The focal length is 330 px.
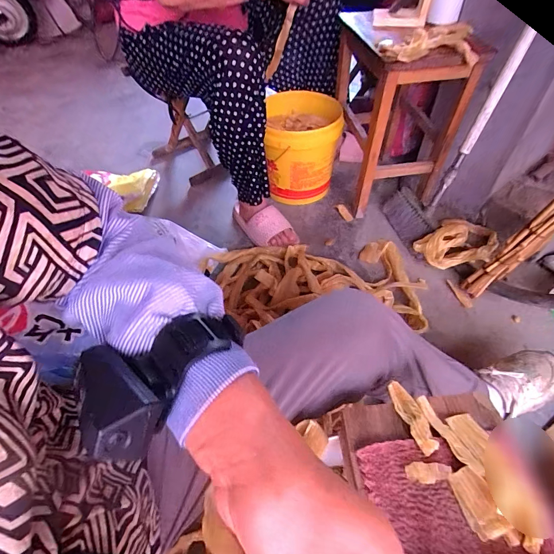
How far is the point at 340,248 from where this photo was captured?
89.9cm

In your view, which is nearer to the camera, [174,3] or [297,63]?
[174,3]

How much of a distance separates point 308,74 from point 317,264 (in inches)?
23.84

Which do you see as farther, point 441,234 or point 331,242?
point 331,242

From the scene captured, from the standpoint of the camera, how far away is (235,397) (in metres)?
0.17

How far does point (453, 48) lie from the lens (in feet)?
2.17

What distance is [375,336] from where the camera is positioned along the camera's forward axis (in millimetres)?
357

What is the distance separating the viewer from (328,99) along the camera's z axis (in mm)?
937

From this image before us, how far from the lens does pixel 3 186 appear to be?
0.572 ft

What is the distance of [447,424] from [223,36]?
71.7 cm

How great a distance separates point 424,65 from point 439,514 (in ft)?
2.48

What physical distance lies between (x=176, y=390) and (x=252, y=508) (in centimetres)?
7.3

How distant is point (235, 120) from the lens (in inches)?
27.75

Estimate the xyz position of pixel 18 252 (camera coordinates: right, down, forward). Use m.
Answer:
(-0.148, -0.014, 0.189)

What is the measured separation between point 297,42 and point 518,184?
71.1cm

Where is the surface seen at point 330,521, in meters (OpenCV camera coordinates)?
(0.022, 0.103, 0.140)

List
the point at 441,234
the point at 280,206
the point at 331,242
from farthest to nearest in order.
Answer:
the point at 280,206, the point at 331,242, the point at 441,234

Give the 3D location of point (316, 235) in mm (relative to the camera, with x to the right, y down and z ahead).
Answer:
(113, -118, 956)

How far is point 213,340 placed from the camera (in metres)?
0.20

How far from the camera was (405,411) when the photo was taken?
33.3 cm

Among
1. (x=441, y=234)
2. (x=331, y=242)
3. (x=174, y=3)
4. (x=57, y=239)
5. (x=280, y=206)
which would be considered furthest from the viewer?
(x=280, y=206)

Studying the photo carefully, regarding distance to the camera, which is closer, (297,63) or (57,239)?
(57,239)

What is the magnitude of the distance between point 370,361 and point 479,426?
4.55 inches
